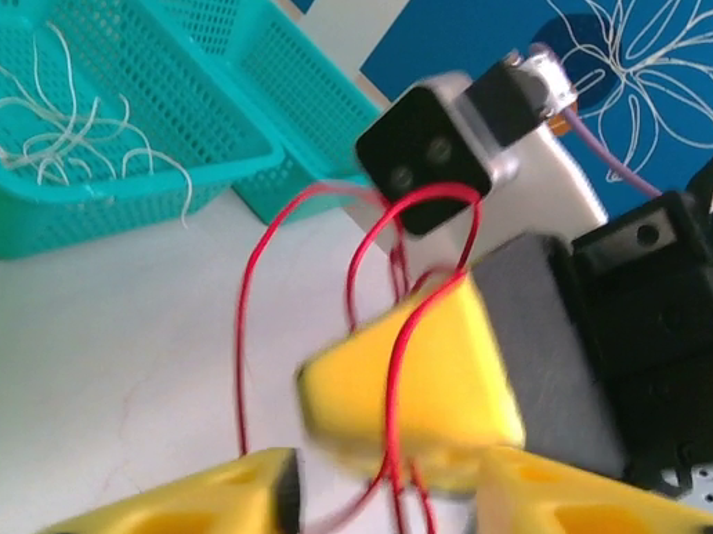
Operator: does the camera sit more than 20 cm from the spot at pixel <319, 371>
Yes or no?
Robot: No.
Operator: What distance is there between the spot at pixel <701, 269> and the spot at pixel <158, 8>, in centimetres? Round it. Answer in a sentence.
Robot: distance from the spot at pixel <701, 269> to the spot at pixel <158, 8> is roughly 56 cm
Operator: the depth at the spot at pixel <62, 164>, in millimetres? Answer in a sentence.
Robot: In camera coordinates, the spot at pixel <62, 164> has a depth of 465 mm.
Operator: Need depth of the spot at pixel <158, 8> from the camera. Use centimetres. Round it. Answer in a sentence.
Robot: The spot at pixel <158, 8> appears at a camera distance of 54 cm.
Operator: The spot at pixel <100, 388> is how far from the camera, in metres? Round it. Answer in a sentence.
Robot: The spot at pixel <100, 388> has a depth from the camera of 0.36 m.
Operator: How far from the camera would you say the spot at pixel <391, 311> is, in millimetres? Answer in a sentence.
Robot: The estimated depth of the spot at pixel <391, 311> from the camera is 107 mm.
